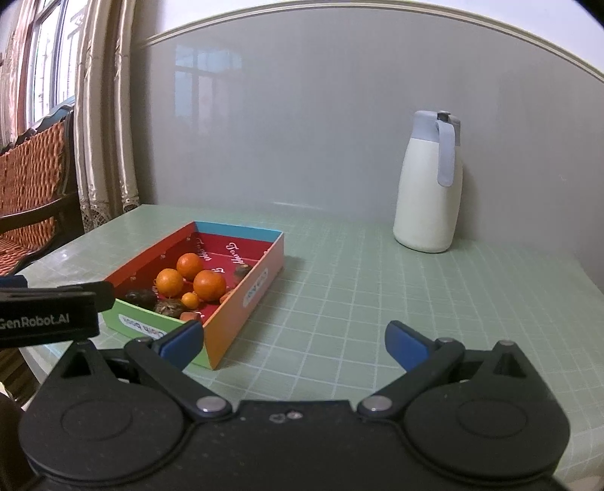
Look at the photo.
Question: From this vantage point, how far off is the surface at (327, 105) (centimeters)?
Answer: About 56.7 cm.

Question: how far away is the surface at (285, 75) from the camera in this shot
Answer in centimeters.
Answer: Somewhere near 56.0 cm.

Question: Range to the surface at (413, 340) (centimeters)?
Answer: The surface at (413, 340) sits about 10.5 cm away.

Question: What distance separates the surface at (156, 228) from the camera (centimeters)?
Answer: Looks like 58.8 cm.

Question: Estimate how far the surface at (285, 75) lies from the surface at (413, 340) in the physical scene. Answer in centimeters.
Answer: Best guess: 65.3 cm.

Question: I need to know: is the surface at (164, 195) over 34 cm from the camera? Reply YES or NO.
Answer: YES

